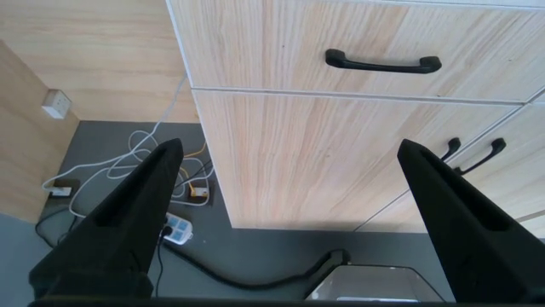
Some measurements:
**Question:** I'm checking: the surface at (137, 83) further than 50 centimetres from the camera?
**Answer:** yes

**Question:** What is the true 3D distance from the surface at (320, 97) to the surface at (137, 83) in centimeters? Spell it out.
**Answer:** eighty-two centimetres

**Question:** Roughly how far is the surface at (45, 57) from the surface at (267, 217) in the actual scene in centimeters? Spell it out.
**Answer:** eighty-five centimetres

